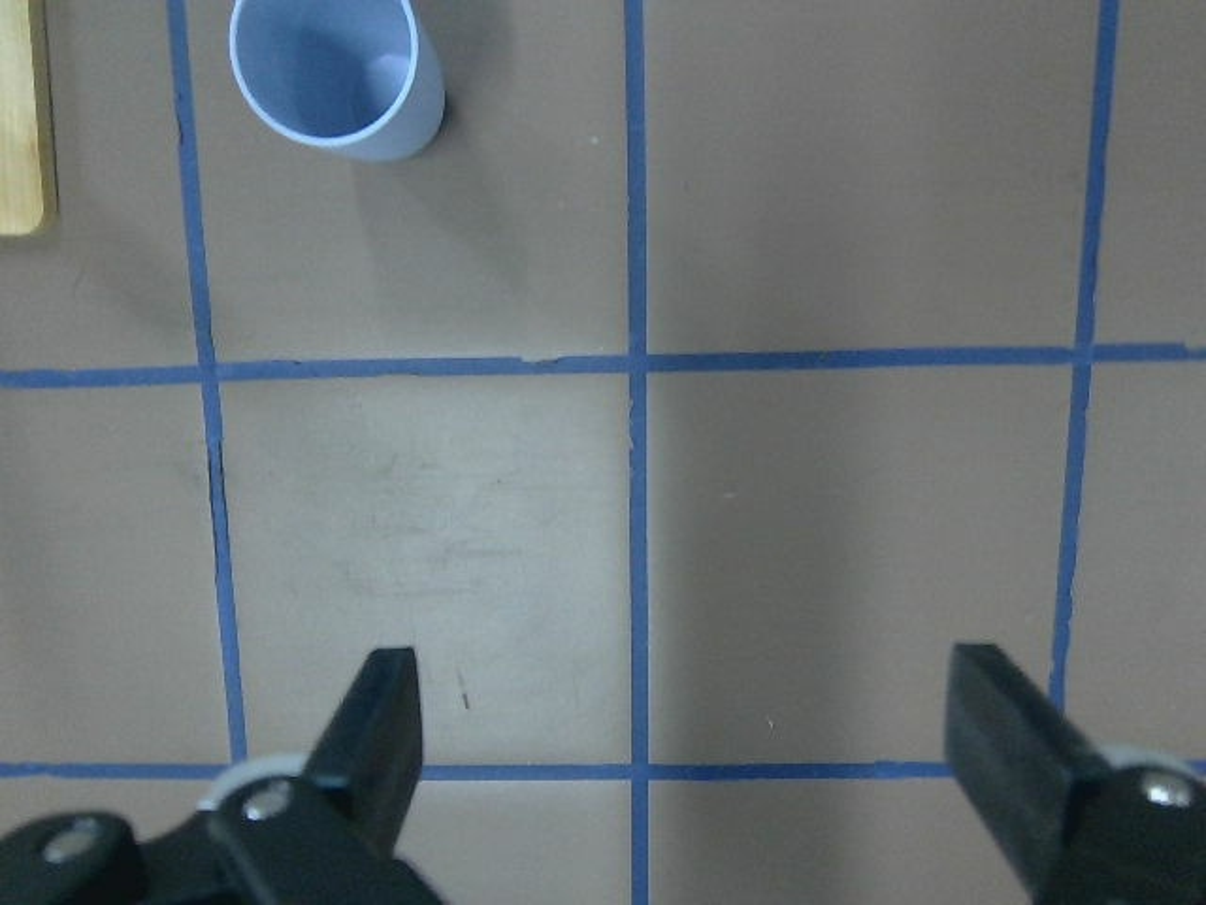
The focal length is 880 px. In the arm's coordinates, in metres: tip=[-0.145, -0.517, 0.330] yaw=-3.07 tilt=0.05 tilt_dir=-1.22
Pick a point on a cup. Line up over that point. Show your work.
Cup: at (342, 74)
Where the gripper would land: (663, 428)
Offset right in the picture: about -0.162 m
Offset up in the picture: about 0.187 m
Picture right, in the arm's axes = (cos(yaw), sin(yaw)) = (cos(-3.07), sin(-3.07)) = (-0.997, -0.072)
Picture up, in the arm's axes = (-sin(yaw), cos(yaw)) = (0.072, -0.997)
Move = offset right * picture right + offset up * picture up = -0.162 * (-0.997, -0.072) + 0.187 * (0.072, -0.997) = (0.175, -0.175) m
Target = tip + move = (-0.145, -0.517) + (0.175, -0.175) = (0.030, -0.692) m
Length of the move = sqrt(0.175^2 + (-0.175)^2) = 0.247 m
Already lined up (within 0.02 m)? 0.247 >= 0.02, so no
